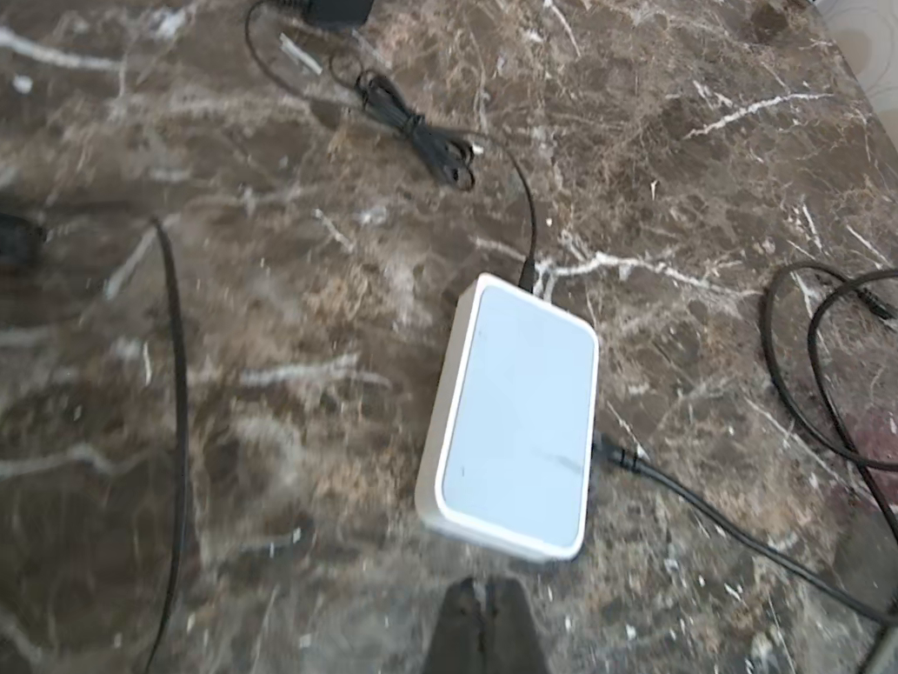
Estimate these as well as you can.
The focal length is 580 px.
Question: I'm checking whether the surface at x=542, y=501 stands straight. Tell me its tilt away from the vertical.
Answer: 88°.

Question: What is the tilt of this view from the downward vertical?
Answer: 32°.

